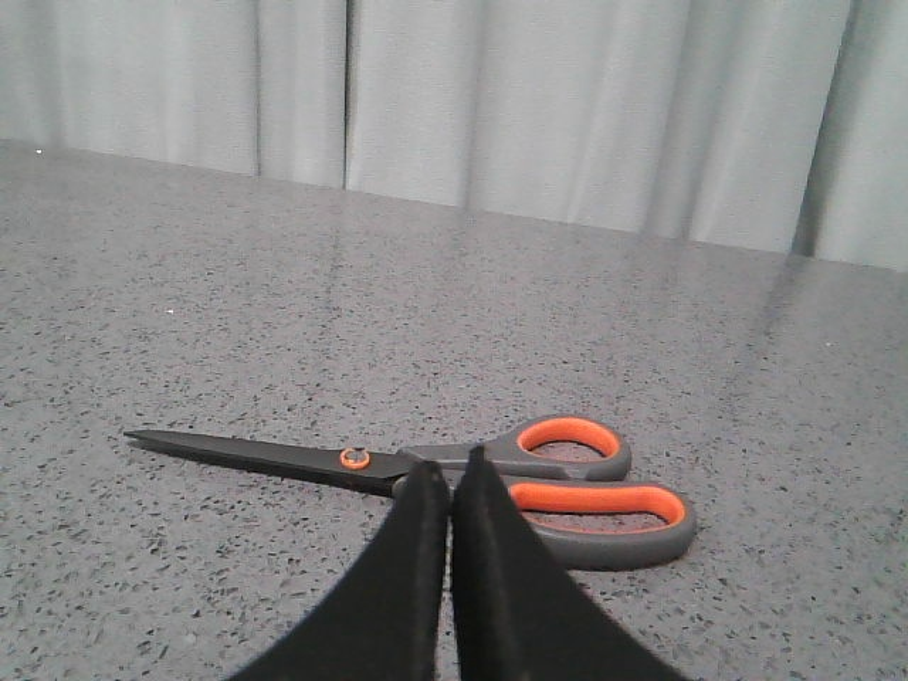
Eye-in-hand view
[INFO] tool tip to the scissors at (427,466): 1.2 cm.
